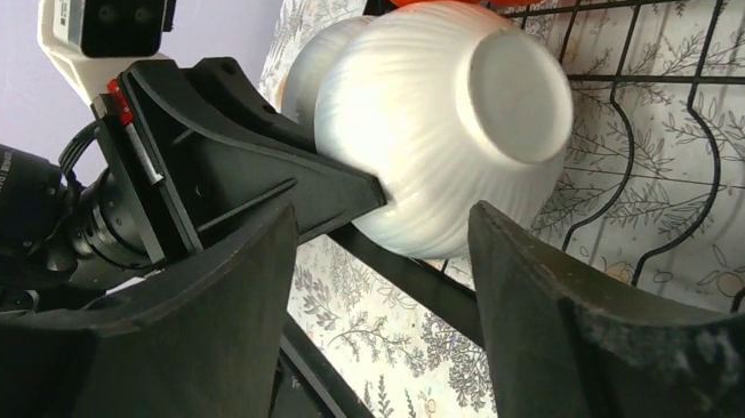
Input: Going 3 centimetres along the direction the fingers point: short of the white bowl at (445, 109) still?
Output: yes
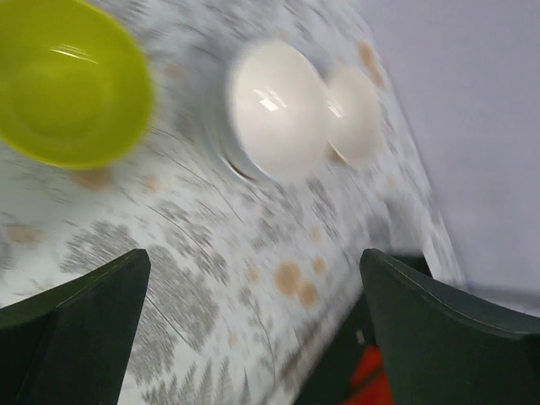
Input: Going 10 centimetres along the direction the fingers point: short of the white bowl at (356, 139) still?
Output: yes
